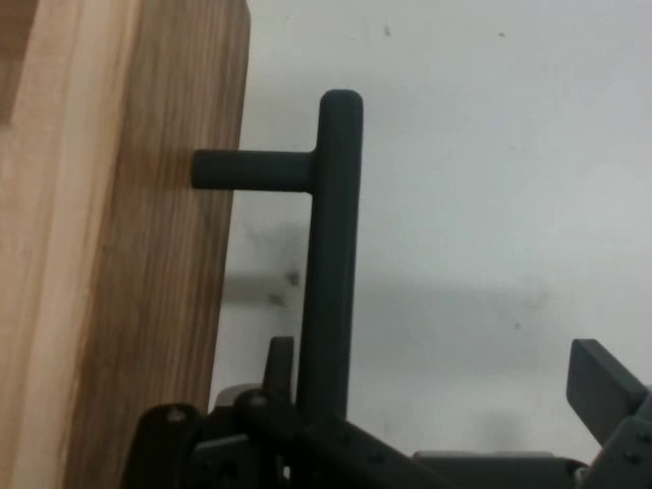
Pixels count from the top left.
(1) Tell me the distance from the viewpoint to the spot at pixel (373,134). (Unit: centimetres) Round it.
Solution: Roughly 28cm.
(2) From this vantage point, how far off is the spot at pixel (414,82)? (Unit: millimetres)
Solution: It's roughly 285mm from the lens.
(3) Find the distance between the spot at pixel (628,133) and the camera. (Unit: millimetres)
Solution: The camera is 266mm from the spot at pixel (628,133).
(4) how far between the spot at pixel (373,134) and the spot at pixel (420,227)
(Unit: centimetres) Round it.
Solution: My estimate is 5cm.
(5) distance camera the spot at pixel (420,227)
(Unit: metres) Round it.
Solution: Estimated at 0.27m.
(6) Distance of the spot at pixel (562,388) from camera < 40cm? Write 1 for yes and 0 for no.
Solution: 1
